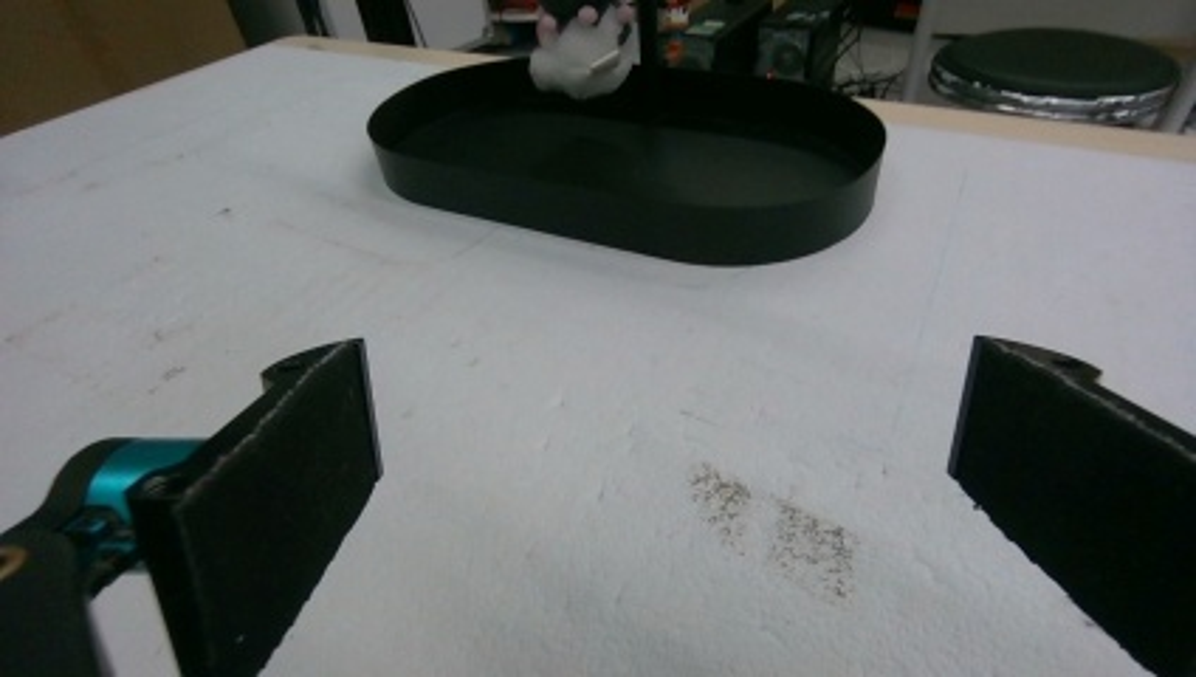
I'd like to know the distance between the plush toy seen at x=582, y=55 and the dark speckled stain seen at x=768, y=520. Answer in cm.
around 27.8 cm
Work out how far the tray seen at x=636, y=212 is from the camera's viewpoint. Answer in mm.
around 274 mm
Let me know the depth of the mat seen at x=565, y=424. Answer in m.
around 0.213 m
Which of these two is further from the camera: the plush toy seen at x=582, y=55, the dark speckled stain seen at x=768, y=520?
the plush toy
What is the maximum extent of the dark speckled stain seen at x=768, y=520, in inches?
around 1.8 in
